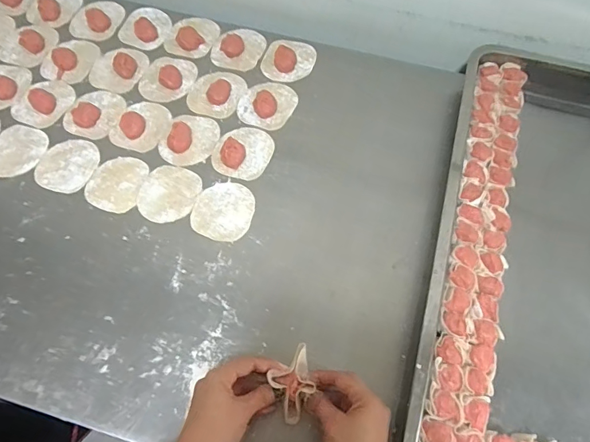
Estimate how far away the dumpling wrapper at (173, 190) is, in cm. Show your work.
Edge pixels: (139, 190), (201, 190)
Physical size ≈ 8.3 cm
Size in the image = 201 − 139 = 62 px
Focal length ≈ 430 px
Depth = focal length × physical size ÷ size in the image = 430 × 8.3 ÷ 62 = 57.6 cm
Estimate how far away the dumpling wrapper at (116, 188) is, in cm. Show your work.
Edge pixels: (129, 157), (107, 212)
Physical size ≈ 8.1 cm
Size in the image = √((129 − 107)² + (212 − 157)²) = 59 px
Depth = focal length × physical size ÷ size in the image = 430 × 8.1 ÷ 59 = 59.0 cm
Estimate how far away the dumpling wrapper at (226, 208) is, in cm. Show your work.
Edge pixels: (191, 212), (254, 212)
Physical size ≈ 8.3 cm
Size in the image = 254 − 191 = 63 px
Depth = focal length × physical size ÷ size in the image = 430 × 8.3 ÷ 63 = 56.7 cm
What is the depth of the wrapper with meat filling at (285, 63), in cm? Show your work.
Edge pixels: (261, 61), (316, 61)
Physical size ≈ 8.5 cm
Size in the image = 316 − 261 = 55 px
Depth = focal length × physical size ÷ size in the image = 430 × 8.5 ÷ 55 = 66.5 cm
